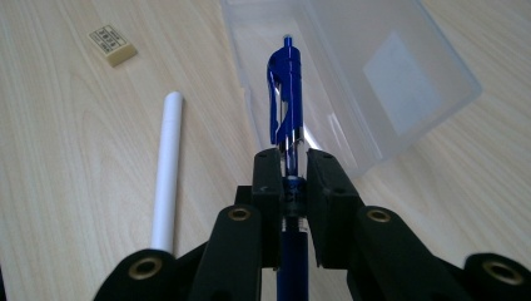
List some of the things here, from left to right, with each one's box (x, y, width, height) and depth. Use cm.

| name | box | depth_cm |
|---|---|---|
| small beige block | [89, 25, 48, 41] | 21.3 |
| white cylindrical stick | [150, 92, 33, 161] | 16.5 |
| clear plastic box | [222, 0, 259, 177] | 17.3 |

